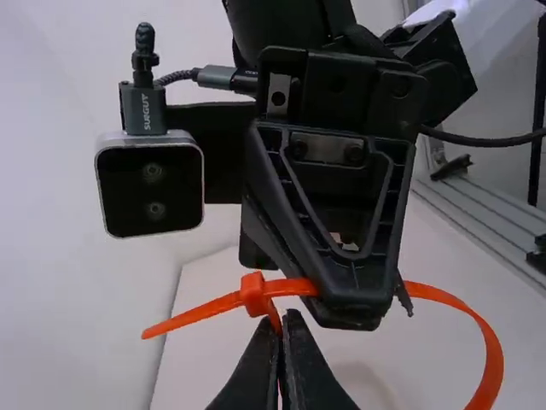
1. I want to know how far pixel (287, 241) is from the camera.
9.8 centimetres.
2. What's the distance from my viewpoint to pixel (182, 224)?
15.2 centimetres.
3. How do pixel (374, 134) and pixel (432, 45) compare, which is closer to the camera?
Pixel (374, 134).
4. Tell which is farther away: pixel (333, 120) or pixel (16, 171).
Pixel (16, 171).
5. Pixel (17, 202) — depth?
50.6 centimetres.
